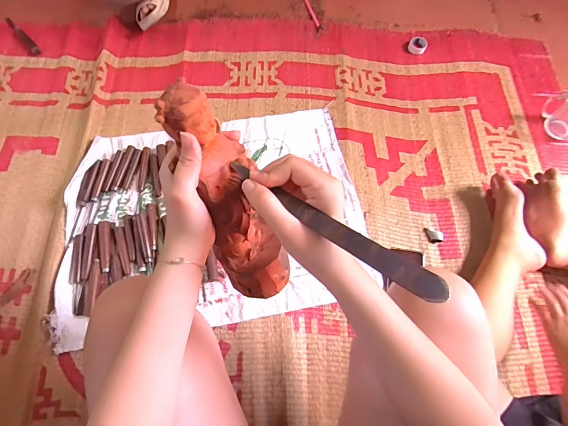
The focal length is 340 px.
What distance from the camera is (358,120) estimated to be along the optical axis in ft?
2.832

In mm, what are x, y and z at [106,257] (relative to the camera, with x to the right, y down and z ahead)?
(-382, 96, 697)

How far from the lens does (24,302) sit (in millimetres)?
660

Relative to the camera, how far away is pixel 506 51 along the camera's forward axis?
0.951m

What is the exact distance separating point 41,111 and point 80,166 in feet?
0.814

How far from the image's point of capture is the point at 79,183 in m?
0.731

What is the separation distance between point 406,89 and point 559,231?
467mm

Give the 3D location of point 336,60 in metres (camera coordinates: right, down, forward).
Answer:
(0.140, -0.416, 0.928)

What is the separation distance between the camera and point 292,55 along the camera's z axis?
93.0cm

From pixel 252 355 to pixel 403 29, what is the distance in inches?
36.97

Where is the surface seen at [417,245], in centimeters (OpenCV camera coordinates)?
(28.9, 7.2, 75.7)

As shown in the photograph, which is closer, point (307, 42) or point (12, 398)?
point (12, 398)

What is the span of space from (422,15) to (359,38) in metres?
0.199

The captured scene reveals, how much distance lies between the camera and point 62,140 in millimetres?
805

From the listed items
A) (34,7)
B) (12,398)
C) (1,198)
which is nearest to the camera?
(12,398)

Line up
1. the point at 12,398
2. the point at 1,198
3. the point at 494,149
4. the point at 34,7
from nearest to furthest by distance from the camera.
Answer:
the point at 12,398 → the point at 1,198 → the point at 494,149 → the point at 34,7

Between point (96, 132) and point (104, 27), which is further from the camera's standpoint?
point (104, 27)

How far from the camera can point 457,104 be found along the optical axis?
88.3 centimetres

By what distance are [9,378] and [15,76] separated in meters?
0.754

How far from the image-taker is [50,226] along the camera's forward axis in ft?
2.377

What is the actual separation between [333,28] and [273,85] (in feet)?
0.855

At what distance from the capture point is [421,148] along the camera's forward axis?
2.771 ft
